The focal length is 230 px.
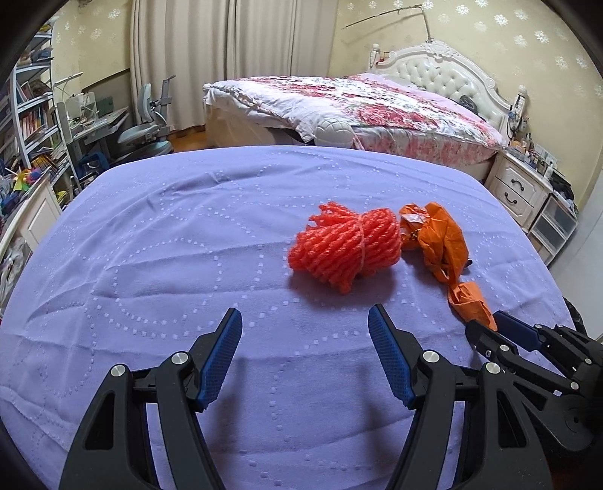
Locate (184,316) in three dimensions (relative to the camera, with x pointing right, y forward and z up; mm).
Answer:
(-83, 140, -44)

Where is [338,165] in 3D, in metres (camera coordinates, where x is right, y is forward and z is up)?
(0.047, 0.304, 0.121)

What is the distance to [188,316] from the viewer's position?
14.0 centimetres

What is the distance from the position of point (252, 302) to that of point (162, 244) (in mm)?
108

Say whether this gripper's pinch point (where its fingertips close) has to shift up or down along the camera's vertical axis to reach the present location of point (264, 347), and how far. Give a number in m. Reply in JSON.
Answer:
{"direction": "down", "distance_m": 0.023}

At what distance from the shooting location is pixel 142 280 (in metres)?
0.155

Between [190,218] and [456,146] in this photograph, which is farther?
[456,146]

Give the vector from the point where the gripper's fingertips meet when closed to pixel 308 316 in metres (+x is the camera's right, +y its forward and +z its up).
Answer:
(0.003, 0.018, -0.007)

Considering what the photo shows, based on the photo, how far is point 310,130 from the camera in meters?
0.503

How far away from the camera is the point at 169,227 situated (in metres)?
0.200

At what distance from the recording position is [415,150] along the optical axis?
70.6 centimetres

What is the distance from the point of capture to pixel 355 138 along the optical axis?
526 millimetres

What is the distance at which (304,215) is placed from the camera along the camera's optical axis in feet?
0.730

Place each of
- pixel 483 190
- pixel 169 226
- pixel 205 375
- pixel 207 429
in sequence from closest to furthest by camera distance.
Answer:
1. pixel 205 375
2. pixel 207 429
3. pixel 169 226
4. pixel 483 190

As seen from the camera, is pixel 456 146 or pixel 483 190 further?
pixel 456 146

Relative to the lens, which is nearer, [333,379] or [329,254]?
[333,379]

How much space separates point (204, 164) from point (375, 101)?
0.846 meters

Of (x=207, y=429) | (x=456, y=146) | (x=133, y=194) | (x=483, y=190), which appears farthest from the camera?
(x=456, y=146)

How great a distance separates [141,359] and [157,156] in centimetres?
35.9

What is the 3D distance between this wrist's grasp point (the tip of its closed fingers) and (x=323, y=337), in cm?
2.4

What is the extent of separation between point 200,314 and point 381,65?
3074 millimetres

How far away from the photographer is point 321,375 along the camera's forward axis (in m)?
0.122

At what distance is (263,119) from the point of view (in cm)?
67.9

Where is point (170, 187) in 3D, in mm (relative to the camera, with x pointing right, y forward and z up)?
(-164, 240, 79)

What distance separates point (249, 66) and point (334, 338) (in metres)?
2.901

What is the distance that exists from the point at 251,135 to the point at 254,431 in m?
1.041

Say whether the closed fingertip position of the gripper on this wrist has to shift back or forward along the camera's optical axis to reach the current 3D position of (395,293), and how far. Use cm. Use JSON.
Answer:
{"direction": "forward", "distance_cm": 3.5}
